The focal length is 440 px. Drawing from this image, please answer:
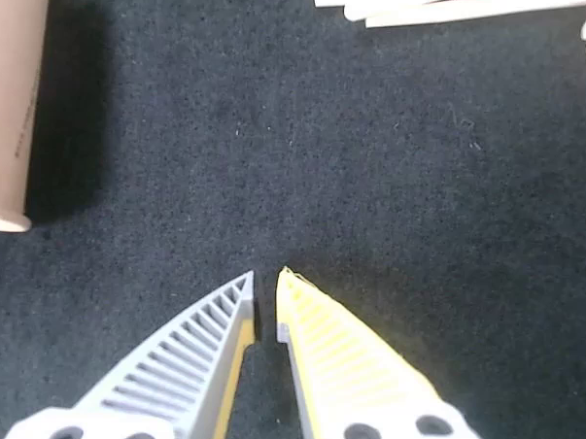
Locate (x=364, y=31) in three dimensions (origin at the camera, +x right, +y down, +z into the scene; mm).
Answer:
(22, -59, 139)

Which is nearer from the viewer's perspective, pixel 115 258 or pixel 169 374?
pixel 169 374

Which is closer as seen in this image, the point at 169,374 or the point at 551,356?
the point at 169,374

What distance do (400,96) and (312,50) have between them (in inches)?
1.24

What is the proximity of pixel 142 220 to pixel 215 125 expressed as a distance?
39 millimetres

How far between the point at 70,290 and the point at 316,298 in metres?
0.086

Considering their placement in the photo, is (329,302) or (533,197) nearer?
(329,302)

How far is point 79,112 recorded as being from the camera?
0.148m

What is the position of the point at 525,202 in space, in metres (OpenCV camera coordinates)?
(0.067, -0.005, 0.131)

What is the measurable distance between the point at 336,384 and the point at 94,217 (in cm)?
10.1

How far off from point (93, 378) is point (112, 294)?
0.027 m

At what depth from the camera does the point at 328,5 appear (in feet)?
0.459

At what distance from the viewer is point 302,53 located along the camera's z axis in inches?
5.53

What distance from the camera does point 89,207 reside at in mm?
146

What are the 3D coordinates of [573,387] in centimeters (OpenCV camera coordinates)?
(7.9, 4.7, 12.7)

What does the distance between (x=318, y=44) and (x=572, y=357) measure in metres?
0.119

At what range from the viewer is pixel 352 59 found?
13.9cm

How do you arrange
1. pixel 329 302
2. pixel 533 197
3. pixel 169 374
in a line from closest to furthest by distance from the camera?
1. pixel 169 374
2. pixel 329 302
3. pixel 533 197

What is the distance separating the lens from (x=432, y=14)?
0.135 m

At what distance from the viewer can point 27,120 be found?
132 mm

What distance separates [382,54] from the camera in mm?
138

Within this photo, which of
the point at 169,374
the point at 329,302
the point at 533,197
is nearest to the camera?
the point at 169,374

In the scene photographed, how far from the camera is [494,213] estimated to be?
13.2 cm
